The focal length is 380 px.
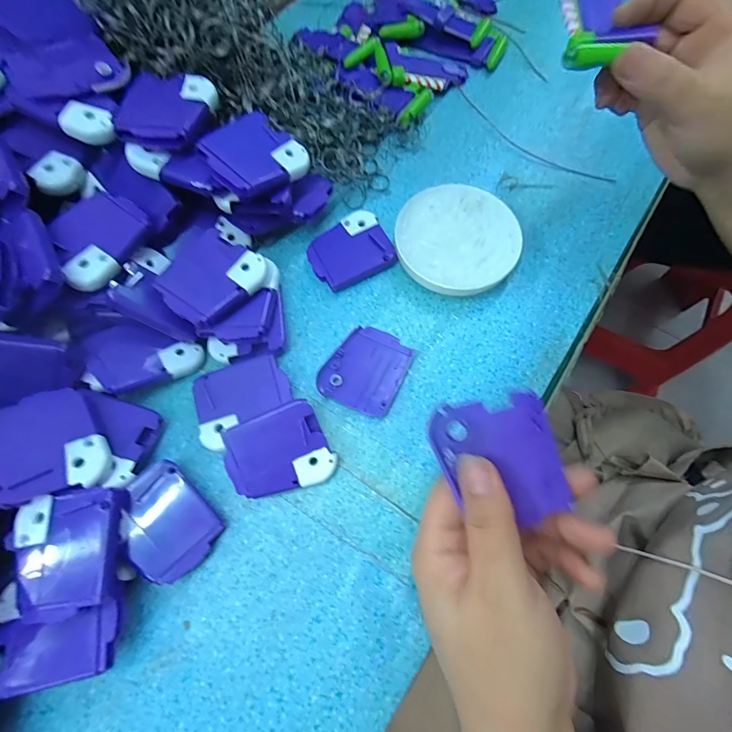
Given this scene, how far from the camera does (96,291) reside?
23.3cm

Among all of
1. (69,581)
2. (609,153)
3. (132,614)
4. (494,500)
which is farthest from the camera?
(609,153)

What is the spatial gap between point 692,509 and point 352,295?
0.257 m

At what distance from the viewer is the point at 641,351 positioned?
2.898 ft

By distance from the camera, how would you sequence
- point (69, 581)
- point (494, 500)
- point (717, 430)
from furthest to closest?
1. point (717, 430)
2. point (69, 581)
3. point (494, 500)

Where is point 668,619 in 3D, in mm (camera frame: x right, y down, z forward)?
(161, 134, 203)

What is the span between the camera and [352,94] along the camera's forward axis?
32.2cm

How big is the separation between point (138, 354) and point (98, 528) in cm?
10.6

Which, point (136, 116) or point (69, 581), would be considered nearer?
point (69, 581)

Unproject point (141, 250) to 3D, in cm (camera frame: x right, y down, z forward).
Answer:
(-15.0, -7.7, 25.5)

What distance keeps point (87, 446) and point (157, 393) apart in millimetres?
55

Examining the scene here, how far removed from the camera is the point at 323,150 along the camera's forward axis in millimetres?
291

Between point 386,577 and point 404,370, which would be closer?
point 386,577

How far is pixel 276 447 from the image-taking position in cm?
23.2

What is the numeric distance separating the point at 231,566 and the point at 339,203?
0.274 m

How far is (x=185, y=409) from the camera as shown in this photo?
0.260 metres

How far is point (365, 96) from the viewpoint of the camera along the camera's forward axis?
32.3cm

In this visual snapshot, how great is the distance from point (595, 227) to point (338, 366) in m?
0.238

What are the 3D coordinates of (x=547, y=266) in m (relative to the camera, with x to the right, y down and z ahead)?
(0.142, -0.078, 0.297)

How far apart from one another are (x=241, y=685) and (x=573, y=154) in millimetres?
455

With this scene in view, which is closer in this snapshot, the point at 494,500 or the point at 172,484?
the point at 494,500

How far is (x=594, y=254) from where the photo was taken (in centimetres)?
30.0

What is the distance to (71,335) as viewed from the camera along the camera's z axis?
0.805 ft
